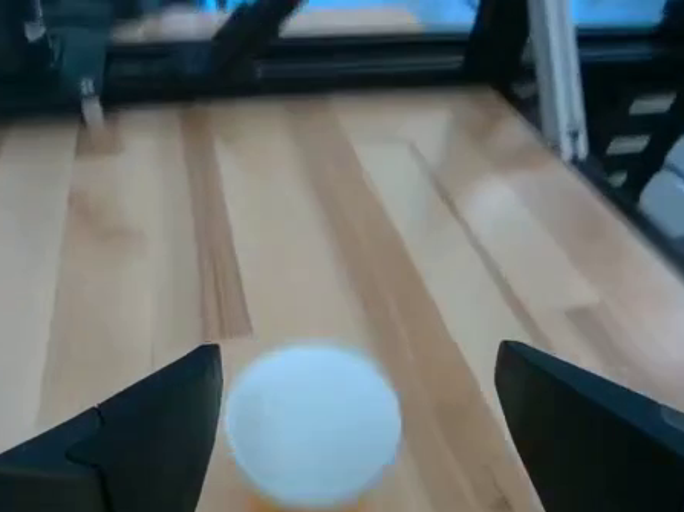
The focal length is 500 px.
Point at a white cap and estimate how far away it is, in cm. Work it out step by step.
Pixel: (314, 413)
Edges: (312, 344), (312, 509)
Size in the image = 509 - 344 = 165 px
Real size ≈ 4.2 cm
Distance = focal length × real size / size in the image = 500 × 4.2 / 165 = 12.7 cm
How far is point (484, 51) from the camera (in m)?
0.399
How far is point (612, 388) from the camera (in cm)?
8.1
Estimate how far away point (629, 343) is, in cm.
23.3
